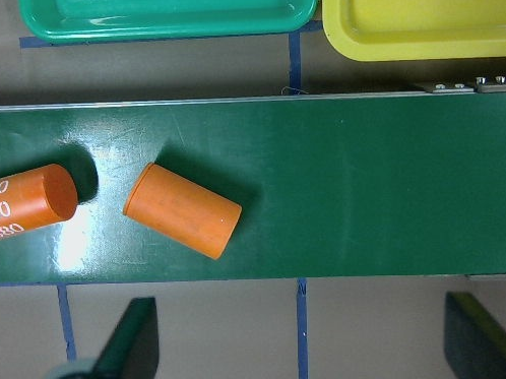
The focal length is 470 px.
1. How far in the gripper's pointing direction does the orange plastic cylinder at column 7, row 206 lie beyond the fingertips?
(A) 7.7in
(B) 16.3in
(A)
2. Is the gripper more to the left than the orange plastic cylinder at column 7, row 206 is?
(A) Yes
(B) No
(B)
